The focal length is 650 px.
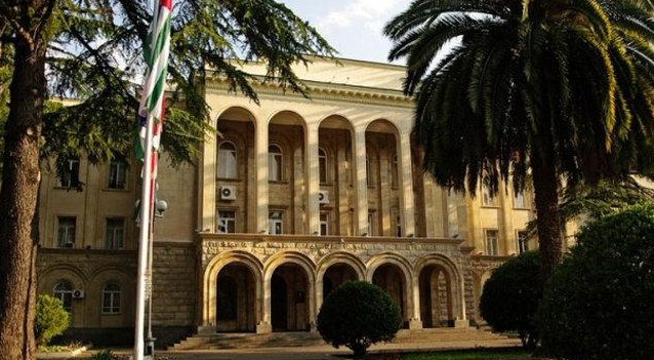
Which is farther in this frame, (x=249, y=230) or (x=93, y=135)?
(x=249, y=230)

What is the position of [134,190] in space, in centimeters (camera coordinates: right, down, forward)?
(-945, 50, 3160)

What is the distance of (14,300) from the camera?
34.4 ft

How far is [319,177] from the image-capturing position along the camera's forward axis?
107 ft

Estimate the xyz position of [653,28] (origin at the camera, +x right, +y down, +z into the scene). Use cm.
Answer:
(798, -371, 1592)

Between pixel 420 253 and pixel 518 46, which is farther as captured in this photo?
pixel 420 253

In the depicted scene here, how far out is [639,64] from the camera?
15964 mm

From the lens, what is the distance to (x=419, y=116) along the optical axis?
59.6 ft

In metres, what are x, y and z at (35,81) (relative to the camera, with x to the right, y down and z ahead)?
(-5.29, -1.79, 11.65)

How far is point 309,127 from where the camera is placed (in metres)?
30.9

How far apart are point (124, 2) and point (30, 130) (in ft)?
11.5

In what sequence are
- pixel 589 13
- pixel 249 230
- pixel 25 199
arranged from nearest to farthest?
pixel 25 199 < pixel 589 13 < pixel 249 230

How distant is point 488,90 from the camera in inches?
600

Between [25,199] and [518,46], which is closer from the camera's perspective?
[25,199]

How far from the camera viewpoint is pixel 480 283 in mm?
34509

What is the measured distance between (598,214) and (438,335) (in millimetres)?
8694

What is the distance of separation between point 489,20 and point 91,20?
9907 millimetres

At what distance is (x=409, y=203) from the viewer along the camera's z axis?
103 ft

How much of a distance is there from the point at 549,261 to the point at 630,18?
632 cm

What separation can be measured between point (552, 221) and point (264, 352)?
40.0 feet

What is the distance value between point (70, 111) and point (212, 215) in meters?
14.3

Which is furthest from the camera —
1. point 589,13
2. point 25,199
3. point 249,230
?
point 249,230

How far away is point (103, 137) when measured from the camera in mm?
15630
